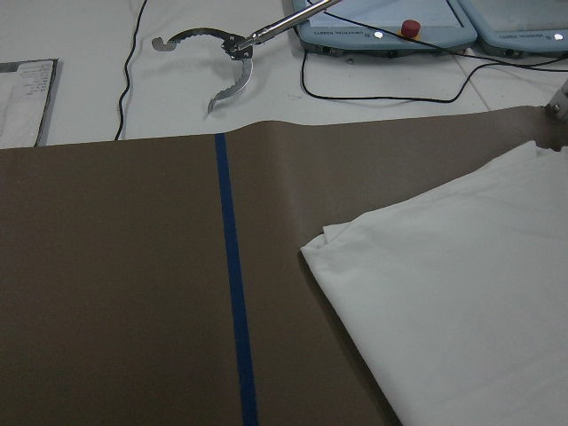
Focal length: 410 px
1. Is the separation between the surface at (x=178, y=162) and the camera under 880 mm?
Yes
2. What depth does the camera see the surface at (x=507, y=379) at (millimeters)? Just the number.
289
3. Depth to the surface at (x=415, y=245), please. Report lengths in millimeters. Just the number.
350
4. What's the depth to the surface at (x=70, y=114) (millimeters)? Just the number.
569
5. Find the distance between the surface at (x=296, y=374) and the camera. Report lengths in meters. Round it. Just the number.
0.28
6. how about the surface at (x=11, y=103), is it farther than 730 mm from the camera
No
